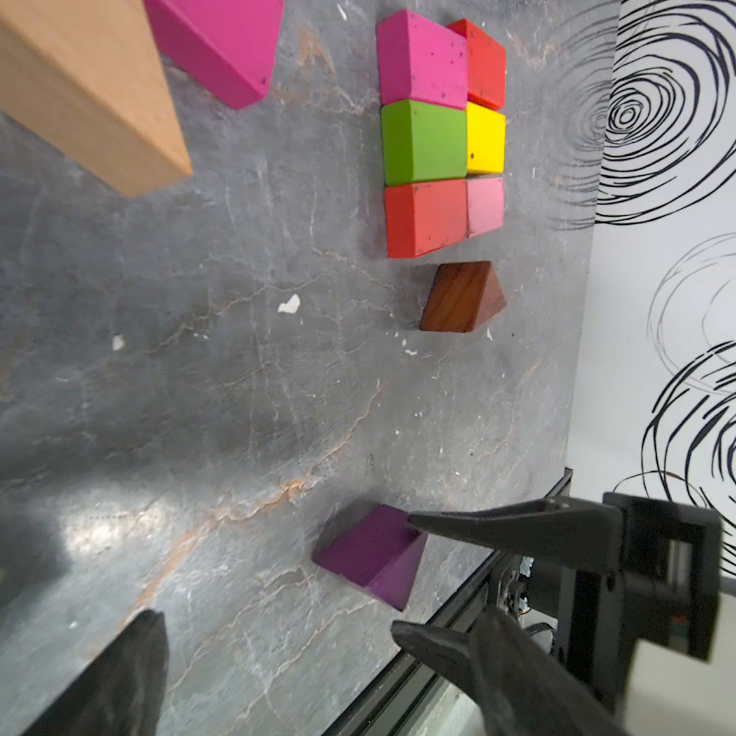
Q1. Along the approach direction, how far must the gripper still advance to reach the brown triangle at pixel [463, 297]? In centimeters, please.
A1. 16.0

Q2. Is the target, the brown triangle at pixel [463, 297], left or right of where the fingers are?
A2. right

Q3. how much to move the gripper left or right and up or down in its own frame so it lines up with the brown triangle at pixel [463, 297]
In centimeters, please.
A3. 7.8 to the right, 2.5 up

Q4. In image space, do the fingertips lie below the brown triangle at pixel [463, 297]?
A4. yes

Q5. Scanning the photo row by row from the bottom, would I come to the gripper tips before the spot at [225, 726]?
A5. no

